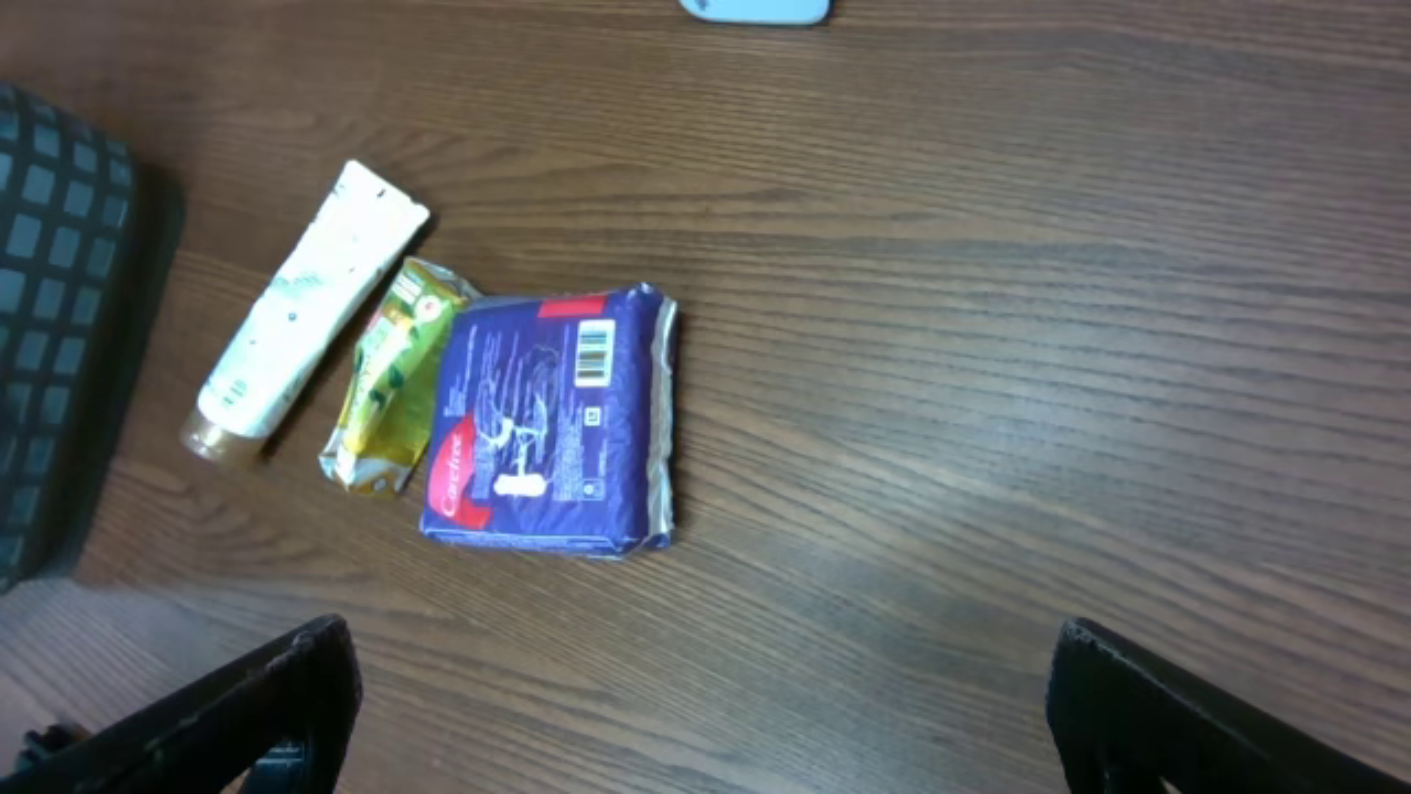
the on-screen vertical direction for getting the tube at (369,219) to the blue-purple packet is down
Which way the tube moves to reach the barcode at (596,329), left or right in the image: right.
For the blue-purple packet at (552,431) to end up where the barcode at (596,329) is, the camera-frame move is 2.1 centimeters right, 4.8 centimeters up and 0.2 centimeters forward.
